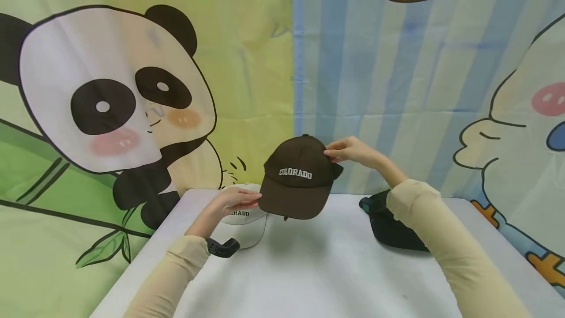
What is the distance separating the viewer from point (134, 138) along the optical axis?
21.38 inches

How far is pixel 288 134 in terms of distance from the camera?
0.623 m

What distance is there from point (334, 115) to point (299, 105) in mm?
101

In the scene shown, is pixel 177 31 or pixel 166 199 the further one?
pixel 166 199

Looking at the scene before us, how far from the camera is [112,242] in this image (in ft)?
1.680

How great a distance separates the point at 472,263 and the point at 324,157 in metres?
0.290

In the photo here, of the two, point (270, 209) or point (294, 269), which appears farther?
point (294, 269)

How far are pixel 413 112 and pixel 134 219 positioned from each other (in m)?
0.853

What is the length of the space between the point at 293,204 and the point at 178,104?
18.27 inches

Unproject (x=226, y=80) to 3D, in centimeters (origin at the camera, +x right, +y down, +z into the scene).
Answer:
(-15.3, -23.1, 54.6)

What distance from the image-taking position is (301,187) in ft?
1.438

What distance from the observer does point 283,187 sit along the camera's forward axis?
452 millimetres

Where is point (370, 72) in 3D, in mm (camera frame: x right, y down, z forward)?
(213, -239, 512)

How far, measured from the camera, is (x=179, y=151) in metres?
0.700

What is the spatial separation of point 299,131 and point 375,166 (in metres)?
0.274

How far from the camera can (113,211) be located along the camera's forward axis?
0.531m

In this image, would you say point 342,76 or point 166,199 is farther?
point 166,199

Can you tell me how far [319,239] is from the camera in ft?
1.865

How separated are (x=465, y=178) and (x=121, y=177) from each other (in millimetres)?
1014

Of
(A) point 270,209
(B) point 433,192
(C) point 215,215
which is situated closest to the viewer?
(B) point 433,192

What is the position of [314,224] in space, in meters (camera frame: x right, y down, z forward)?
(0.088, 0.214, 0.612)

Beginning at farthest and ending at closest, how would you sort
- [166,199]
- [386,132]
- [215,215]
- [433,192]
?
[166,199]
[386,132]
[215,215]
[433,192]

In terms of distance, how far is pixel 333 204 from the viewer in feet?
2.210
